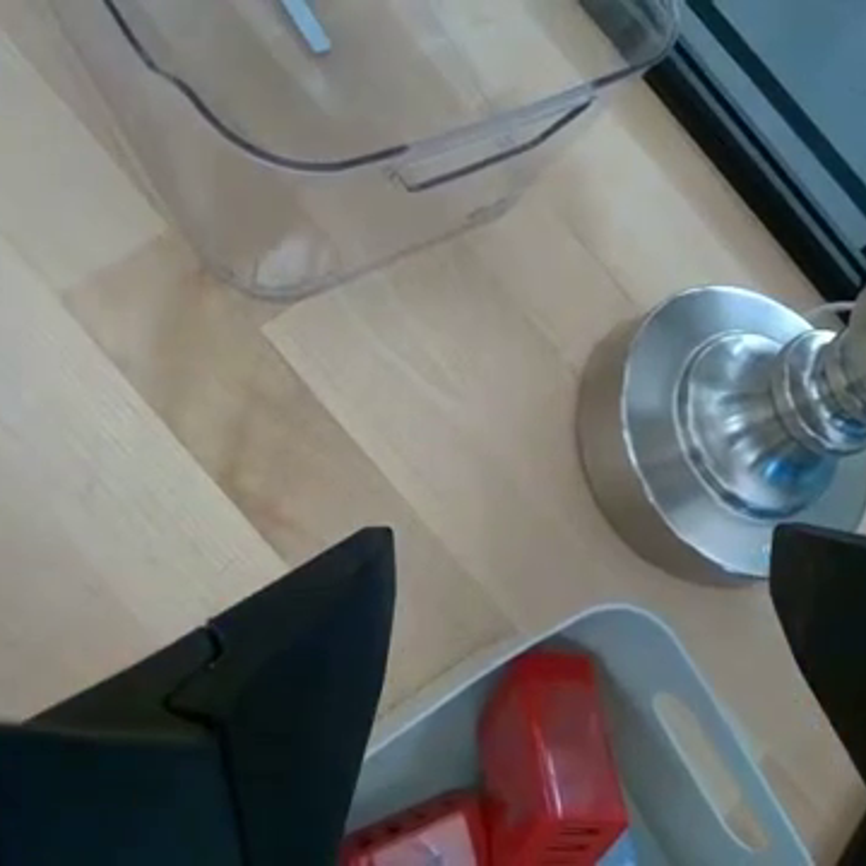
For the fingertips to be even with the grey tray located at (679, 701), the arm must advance 10.3 centimeters.
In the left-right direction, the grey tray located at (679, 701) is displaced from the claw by 4.0 centimeters right.
